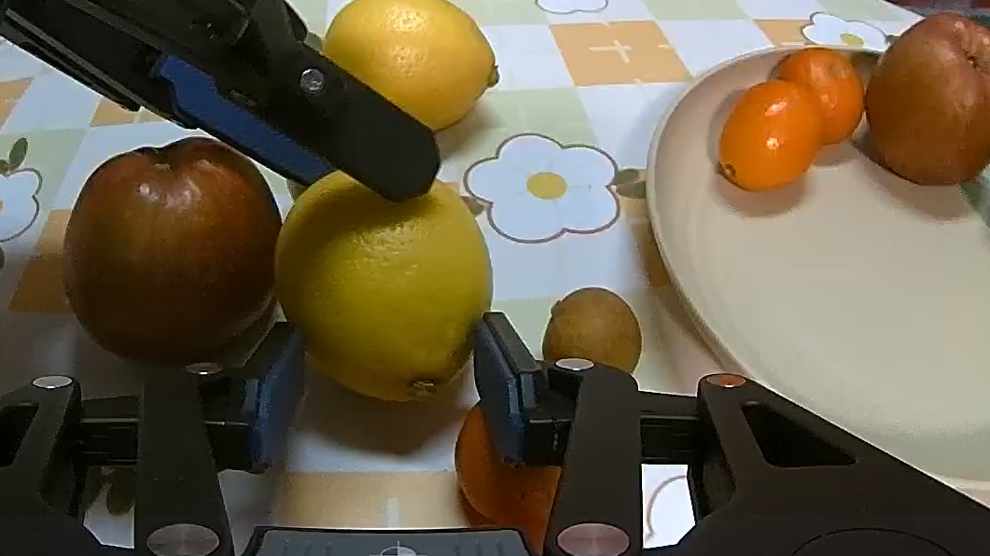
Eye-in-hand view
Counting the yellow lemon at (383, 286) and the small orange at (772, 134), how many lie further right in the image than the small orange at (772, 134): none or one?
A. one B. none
B
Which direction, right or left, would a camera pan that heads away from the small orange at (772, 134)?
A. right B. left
B
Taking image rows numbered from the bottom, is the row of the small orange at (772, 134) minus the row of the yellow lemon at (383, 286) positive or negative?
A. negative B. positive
B
